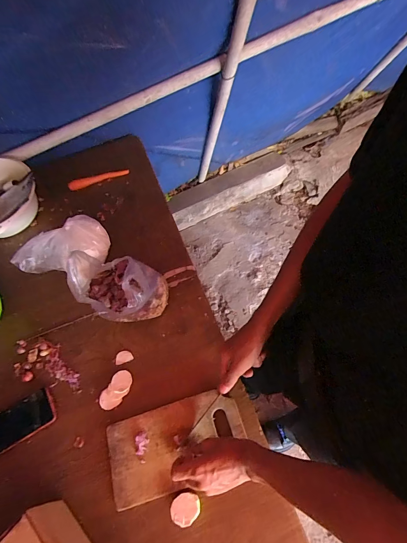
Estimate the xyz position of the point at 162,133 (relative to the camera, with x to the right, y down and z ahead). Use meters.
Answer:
(-0.156, -0.520, 1.140)

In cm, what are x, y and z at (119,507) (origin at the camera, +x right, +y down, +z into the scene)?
(-14.4, 40.3, 51.6)

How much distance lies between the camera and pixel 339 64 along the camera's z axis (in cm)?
123.6

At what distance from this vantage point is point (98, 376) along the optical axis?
64.6cm

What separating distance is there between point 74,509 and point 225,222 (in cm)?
147.8

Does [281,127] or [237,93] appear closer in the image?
[237,93]

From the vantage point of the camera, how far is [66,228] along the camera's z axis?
0.675 meters

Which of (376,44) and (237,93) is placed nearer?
(237,93)

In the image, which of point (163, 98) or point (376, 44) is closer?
point (163, 98)

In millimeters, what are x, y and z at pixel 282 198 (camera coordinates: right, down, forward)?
(475, -440, 1817)

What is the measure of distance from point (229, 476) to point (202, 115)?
1.141 m

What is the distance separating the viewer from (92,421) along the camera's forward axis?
598 mm

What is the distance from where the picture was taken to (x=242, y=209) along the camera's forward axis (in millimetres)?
1815

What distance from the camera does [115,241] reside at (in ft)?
2.811

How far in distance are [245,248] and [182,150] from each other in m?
0.626

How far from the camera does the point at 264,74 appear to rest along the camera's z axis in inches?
41.41

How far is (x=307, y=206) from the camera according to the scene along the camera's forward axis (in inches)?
68.85

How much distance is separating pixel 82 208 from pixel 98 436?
0.622 meters

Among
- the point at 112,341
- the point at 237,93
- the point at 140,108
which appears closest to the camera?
the point at 112,341

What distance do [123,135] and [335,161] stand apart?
4.396 ft

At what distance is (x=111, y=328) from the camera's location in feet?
2.265

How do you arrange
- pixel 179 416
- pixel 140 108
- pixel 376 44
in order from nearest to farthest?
pixel 179 416 → pixel 140 108 → pixel 376 44

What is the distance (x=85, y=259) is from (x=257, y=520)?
0.533 metres
